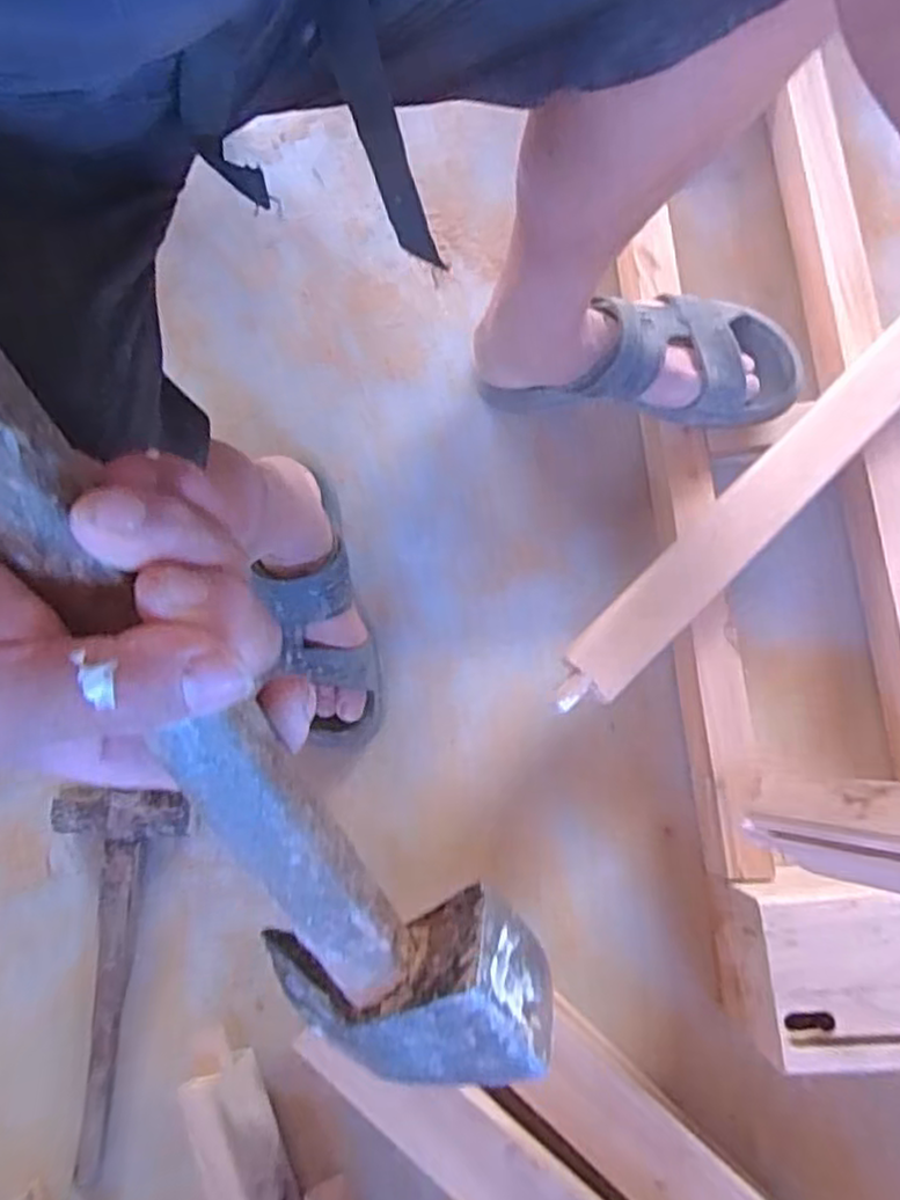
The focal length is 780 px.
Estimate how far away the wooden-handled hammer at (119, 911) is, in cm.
67.1
